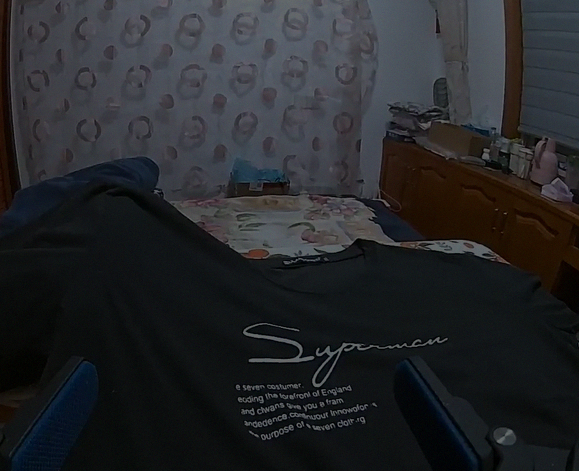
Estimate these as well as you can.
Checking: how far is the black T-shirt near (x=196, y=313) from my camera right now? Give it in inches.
11.1 in, roughly.
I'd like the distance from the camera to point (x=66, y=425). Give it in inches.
About 3.0 in from the camera.
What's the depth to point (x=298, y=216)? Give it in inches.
52.7 in or so.
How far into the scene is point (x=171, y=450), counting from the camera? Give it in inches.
About 7.1 in.
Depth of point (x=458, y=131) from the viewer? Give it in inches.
It's about 65.3 in away.
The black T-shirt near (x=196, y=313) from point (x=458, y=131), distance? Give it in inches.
Estimated: 70.8 in.
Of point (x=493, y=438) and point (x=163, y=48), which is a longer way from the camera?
I think point (x=163, y=48).
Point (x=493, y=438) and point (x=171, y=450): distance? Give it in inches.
They're about 7.4 in apart.
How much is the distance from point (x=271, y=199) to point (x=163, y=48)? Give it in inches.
Somewhere around 43.1 in.
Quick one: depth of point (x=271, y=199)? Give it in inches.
Approximately 59.3 in.
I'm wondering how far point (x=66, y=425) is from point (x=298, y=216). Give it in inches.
Best guess: 50.1 in.
